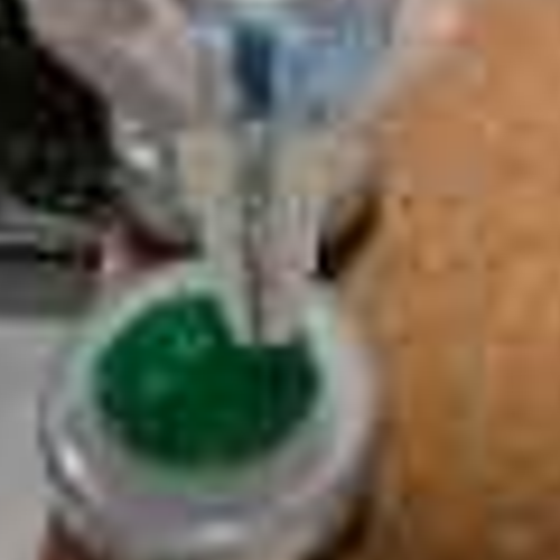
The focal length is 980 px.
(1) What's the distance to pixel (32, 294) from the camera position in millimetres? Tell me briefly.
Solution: The camera is 1894 mm from pixel (32, 294).
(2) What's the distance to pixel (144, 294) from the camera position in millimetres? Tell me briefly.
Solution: The camera is 207 mm from pixel (144, 294).
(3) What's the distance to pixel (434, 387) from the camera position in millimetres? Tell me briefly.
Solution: The camera is 236 mm from pixel (434, 387).
